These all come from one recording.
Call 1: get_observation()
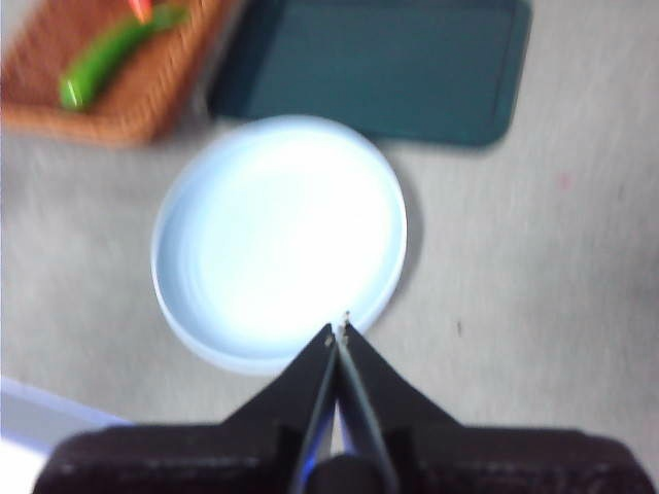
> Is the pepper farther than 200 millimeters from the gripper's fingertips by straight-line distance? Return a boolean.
true
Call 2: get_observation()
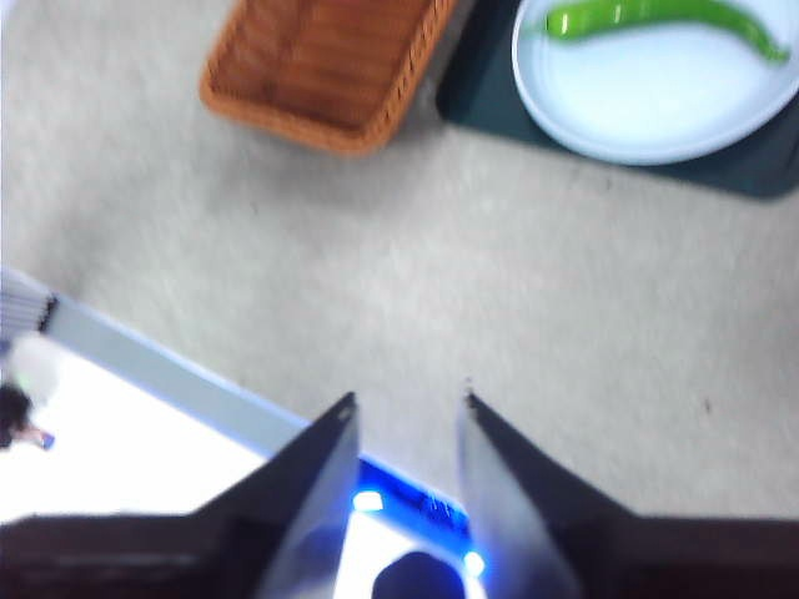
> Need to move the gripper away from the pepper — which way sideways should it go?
left
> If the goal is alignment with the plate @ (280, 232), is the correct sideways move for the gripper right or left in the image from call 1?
left
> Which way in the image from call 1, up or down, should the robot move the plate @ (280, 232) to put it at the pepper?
up
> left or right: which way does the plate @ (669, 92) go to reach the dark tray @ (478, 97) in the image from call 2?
left
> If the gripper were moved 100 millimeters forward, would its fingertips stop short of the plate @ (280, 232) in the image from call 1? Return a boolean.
true
